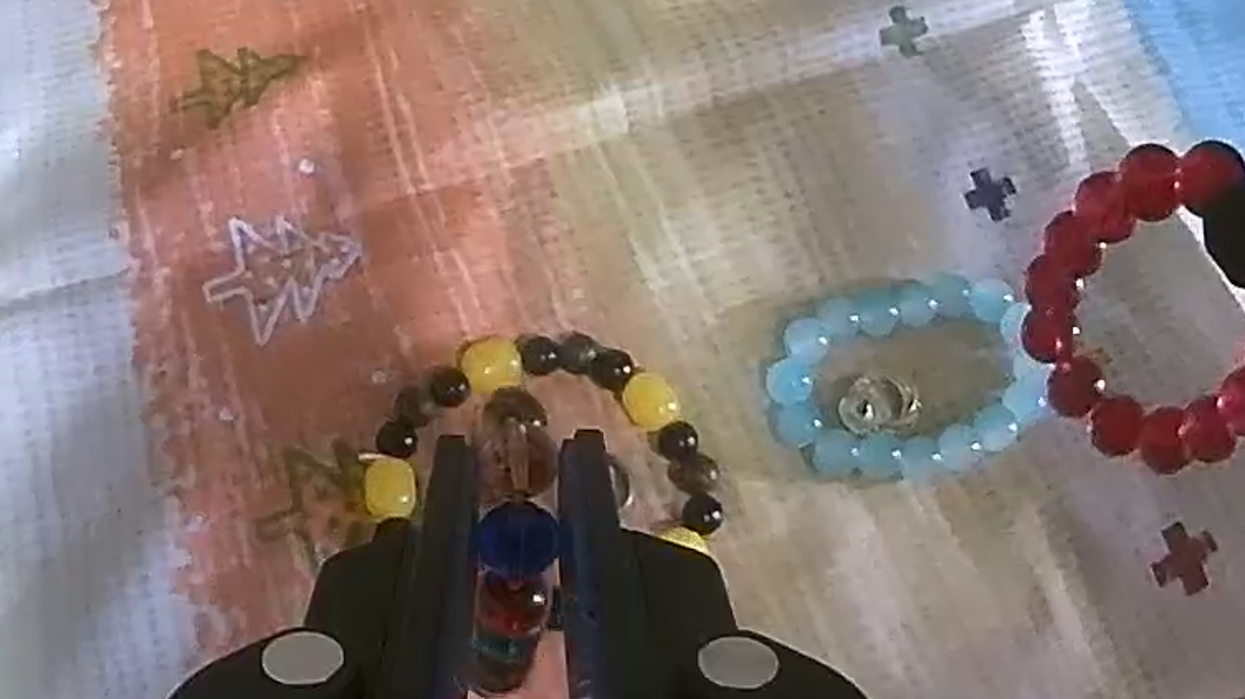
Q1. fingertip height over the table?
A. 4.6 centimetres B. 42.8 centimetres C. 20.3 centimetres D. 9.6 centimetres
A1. D. 9.6 centimetres

